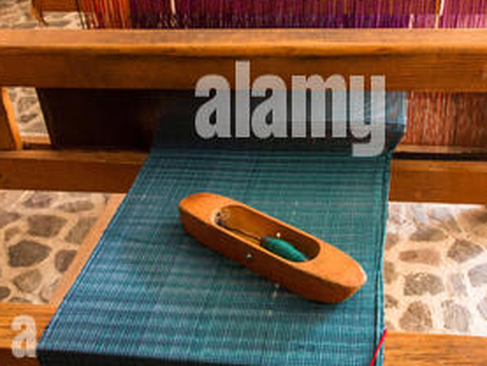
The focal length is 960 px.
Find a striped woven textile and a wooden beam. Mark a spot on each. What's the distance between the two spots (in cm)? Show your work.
Striped woven textile: at (217, 294), depth ≈ 130.8 cm
Wooden beam: at (282, 60), depth ≈ 149.1 cm
Gap in the image plane ≈ 34.3 cm
Depth gap = 149.1 − 130.8 = 18.3 cm
Straight-line distance = √(gap in the image plane² + depth gap²) = √(34.3² + 18.3²) = 38.9 cm
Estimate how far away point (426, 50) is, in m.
1.453
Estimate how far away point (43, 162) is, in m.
1.682
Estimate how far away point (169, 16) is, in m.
1.617
